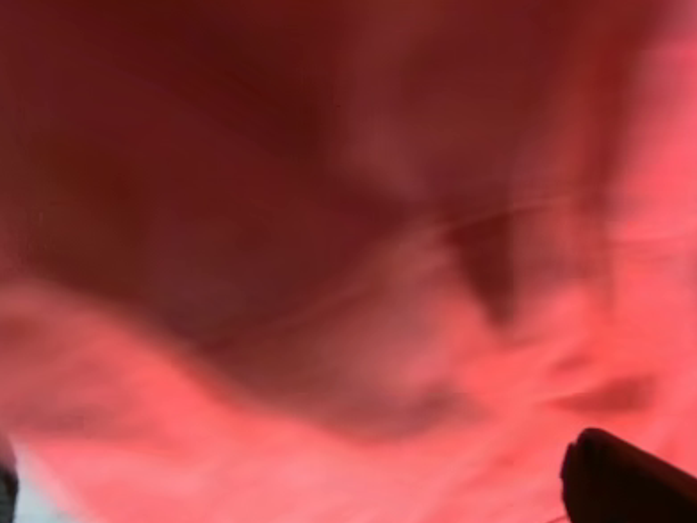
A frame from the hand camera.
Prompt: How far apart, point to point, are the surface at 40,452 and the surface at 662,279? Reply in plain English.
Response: ~15.5 centimetres

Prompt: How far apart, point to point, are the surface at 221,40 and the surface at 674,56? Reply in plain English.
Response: ~9.5 centimetres

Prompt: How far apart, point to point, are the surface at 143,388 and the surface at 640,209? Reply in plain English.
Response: ~11.8 centimetres

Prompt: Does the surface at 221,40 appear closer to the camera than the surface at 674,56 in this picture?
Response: Yes

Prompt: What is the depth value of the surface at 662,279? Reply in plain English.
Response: Somewhere near 16.3 centimetres.

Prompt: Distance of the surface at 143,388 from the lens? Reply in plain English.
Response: Maybe 9.7 centimetres.

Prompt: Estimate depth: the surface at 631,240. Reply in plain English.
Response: It's about 14.7 centimetres away.

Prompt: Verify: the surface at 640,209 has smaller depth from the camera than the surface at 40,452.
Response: No

